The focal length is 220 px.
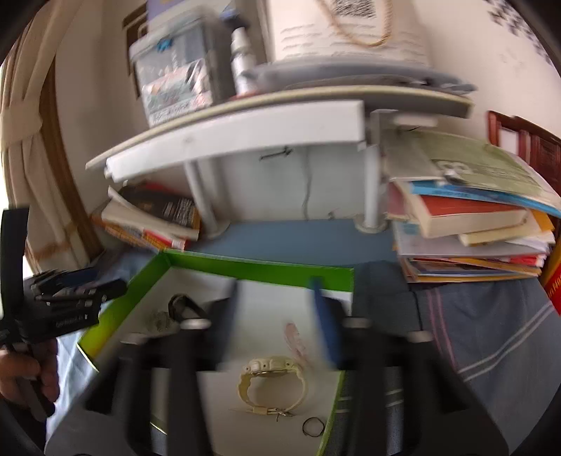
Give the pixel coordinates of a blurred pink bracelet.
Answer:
[296,342]

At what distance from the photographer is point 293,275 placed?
23.6 centimetres

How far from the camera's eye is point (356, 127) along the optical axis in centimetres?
11.8

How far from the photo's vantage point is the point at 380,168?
32.4 centimetres

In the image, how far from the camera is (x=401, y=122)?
135 mm

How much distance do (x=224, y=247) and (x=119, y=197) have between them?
0.793 ft

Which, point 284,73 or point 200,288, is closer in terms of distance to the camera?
point 284,73

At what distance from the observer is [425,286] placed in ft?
0.762

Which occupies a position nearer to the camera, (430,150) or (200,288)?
(430,150)

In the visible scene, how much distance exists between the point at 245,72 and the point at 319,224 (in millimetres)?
334

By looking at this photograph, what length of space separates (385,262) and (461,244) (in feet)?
0.411

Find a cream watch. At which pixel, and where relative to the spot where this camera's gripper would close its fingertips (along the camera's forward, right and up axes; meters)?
(271, 383), offset (0.036, -0.007, -0.110)

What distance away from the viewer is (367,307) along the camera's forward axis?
23.8 centimetres

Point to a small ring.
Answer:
(312,428)

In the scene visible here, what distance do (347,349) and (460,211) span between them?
0.629 feet

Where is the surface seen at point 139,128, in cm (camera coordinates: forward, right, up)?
(43.7, -36.1, 25.9)

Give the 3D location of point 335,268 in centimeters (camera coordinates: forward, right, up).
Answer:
(21.3, 6.0, -4.1)

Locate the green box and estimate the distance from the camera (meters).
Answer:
(259, 272), 0.251 meters

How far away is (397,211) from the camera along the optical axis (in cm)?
24.2

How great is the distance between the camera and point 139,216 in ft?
1.244

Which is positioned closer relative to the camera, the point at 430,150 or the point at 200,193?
the point at 430,150
